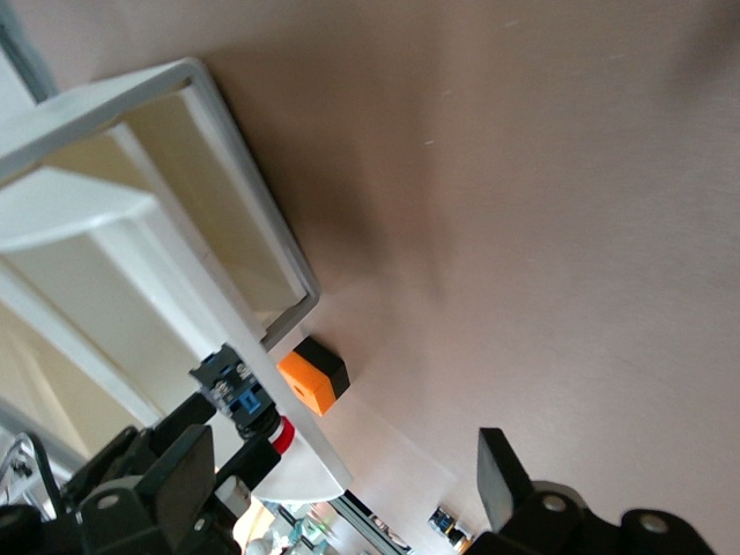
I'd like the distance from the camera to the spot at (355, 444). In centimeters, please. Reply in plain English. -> In this image, the depth of the spot at (355, 444) is roughly 91.1 cm.
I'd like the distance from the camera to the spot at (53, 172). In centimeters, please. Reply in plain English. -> In this image, the depth of the spot at (53, 172) is roughly 30.2 cm.
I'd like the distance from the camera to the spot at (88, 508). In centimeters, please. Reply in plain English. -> In this image, the depth of the spot at (88, 508) is roughly 10.2 cm.
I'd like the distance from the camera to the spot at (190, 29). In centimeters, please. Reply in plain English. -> In this image, the depth of the spot at (190, 29) is roughly 36.1 cm.
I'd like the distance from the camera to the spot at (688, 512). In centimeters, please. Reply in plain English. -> In this image, the depth of the spot at (688, 512) is roughly 33.3 cm.
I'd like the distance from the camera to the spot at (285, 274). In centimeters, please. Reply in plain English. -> In this image, the depth of the spot at (285, 274) is roughly 49.8 cm.
